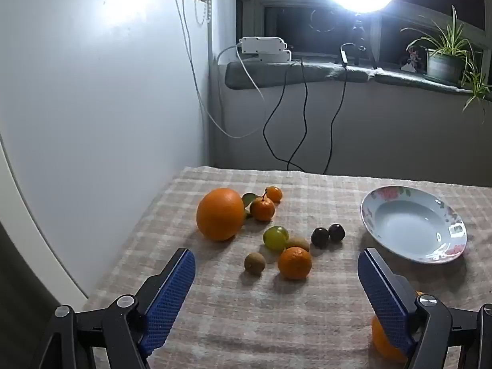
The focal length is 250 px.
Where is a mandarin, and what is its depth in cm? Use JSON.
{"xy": [294, 263], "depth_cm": 26.8}
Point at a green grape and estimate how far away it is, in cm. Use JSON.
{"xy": [274, 238], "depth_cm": 31.5}
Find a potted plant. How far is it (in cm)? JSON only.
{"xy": [447, 56], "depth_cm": 58.8}
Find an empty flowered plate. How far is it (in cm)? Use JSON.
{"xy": [415, 223], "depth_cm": 35.3}
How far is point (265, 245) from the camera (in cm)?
32.7
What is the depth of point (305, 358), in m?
0.192
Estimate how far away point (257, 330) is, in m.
0.218
